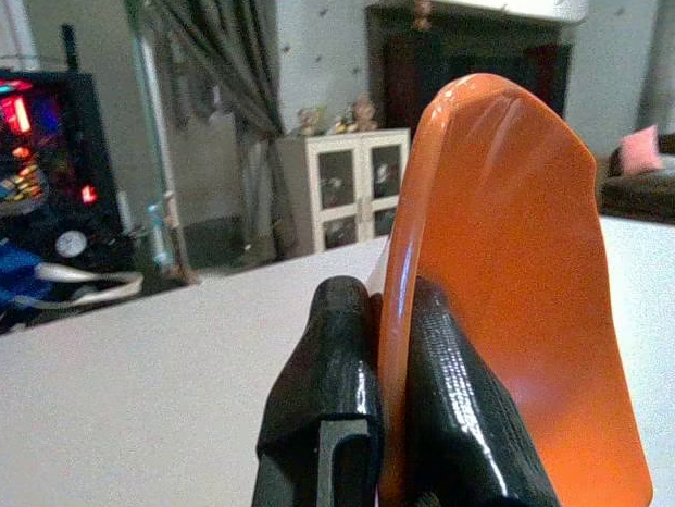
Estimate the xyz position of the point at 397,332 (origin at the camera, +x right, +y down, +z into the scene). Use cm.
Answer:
(0.9, 1.2, 6.5)

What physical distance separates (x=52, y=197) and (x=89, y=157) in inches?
4.77

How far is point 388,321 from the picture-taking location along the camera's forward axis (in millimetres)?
66

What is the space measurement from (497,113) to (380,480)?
86mm

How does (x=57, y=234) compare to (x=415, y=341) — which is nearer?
(x=415, y=341)

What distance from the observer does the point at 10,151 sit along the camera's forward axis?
0.974 metres

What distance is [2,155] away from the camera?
3.185 ft

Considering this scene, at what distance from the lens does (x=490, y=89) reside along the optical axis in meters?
0.097

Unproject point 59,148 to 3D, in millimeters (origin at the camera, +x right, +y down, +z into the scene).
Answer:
(-635, -240, 1008)

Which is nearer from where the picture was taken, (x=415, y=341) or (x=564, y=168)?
(x=415, y=341)

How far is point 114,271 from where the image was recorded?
0.851 meters

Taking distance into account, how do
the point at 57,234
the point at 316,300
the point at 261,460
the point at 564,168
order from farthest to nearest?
the point at 57,234 → the point at 564,168 → the point at 316,300 → the point at 261,460

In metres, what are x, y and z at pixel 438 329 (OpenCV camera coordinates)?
(0.016, 0.012, 0.068)

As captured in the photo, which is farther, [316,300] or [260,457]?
[316,300]

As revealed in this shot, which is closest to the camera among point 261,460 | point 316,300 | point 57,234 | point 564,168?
point 261,460

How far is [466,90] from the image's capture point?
90mm

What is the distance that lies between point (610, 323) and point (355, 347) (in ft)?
0.506

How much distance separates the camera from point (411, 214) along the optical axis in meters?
0.070

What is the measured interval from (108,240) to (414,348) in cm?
97.6

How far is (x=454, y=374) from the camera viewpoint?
6.0 centimetres

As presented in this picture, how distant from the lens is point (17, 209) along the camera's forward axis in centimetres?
84.4

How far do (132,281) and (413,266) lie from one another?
0.813 meters

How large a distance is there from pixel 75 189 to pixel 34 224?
0.211 metres
